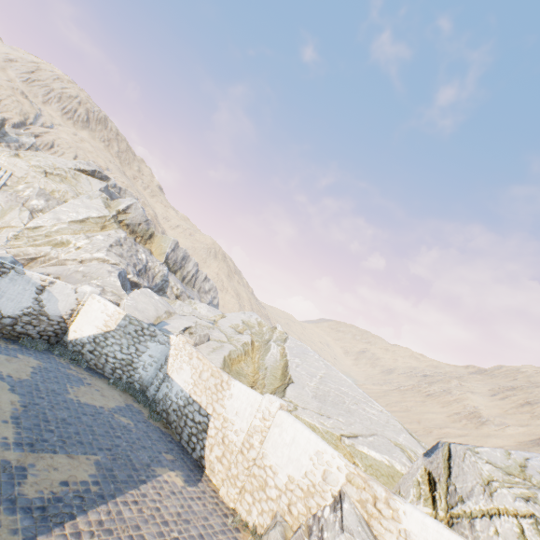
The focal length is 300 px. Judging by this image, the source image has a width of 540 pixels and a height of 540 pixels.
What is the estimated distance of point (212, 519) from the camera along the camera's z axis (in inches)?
309

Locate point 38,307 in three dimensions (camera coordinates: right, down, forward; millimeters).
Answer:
(-10503, 1741, 13939)

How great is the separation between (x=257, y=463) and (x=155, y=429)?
15.2 ft

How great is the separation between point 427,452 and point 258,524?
5.37m

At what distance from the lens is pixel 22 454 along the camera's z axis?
23.2 feet

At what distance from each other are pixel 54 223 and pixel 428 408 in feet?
238

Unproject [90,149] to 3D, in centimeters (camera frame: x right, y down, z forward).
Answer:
(-4732, -3168, 8142)

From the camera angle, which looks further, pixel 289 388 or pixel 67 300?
pixel 67 300

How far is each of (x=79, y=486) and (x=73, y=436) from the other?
211 centimetres

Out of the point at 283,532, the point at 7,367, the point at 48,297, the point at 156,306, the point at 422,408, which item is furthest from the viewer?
the point at 422,408

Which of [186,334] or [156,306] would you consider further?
[156,306]

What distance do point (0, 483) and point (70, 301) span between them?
10251mm

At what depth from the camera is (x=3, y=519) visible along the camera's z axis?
5.36 metres

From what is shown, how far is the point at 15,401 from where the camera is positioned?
901 cm

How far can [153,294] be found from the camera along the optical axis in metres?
20.7

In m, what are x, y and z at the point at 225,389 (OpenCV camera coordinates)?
(-1.67, 4.54, 11.26)

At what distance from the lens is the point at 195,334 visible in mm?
16908

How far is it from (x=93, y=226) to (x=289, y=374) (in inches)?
1105

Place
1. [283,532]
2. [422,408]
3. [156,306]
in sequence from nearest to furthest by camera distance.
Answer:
[283,532] < [156,306] < [422,408]

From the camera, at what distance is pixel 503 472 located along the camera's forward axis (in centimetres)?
775

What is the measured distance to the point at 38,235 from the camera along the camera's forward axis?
97.9ft

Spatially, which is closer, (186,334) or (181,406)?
(181,406)

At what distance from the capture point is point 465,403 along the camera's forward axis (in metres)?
62.6
